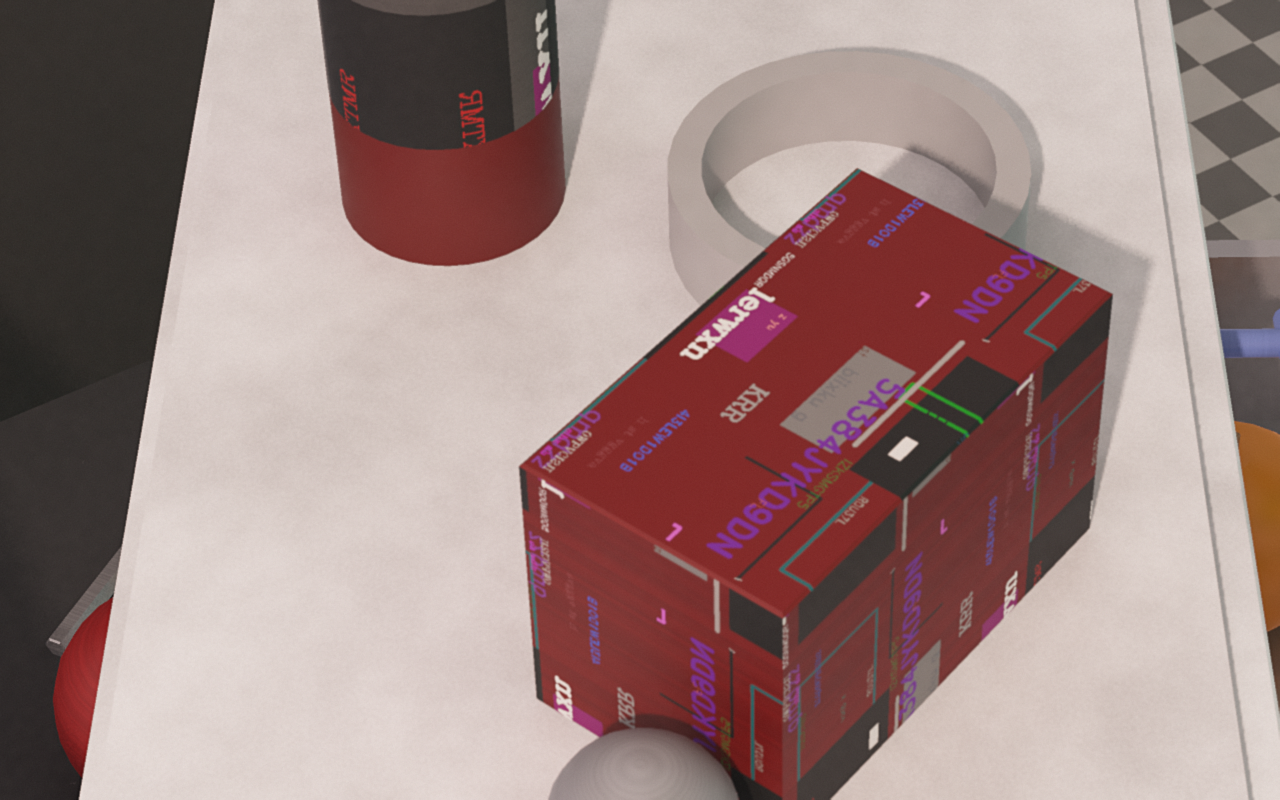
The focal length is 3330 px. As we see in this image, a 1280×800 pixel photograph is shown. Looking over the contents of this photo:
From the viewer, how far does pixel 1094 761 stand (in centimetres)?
74.9

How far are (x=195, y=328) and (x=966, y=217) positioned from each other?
20.4 centimetres

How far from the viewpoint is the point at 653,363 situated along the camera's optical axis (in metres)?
0.731

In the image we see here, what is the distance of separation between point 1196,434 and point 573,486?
0.658 feet

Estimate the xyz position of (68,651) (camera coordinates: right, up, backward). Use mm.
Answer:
(-193, -85, -1126)

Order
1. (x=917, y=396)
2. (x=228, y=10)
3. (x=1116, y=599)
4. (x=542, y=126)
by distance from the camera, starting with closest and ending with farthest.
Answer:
(x=917, y=396)
(x=1116, y=599)
(x=542, y=126)
(x=228, y=10)

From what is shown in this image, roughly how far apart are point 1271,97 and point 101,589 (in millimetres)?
1771

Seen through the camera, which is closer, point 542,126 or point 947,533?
point 947,533

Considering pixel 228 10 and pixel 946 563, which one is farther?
pixel 228 10

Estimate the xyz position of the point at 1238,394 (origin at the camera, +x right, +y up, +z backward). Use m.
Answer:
(0.198, 0.002, -1.102)

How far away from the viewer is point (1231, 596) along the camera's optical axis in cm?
79.6

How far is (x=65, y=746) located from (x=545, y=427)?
36.0 cm

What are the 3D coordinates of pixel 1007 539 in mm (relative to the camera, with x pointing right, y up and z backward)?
(84, -32, -758)

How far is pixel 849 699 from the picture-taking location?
2.379 ft

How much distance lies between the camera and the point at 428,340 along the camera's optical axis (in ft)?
2.793

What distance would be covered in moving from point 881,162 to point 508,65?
11.8cm

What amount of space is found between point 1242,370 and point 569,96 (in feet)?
0.947

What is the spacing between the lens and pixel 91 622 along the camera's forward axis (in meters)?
1.126

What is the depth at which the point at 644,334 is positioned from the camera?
0.851 meters

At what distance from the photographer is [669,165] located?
2.823ft

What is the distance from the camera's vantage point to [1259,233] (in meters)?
2.680

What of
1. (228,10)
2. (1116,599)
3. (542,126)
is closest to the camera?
(1116,599)
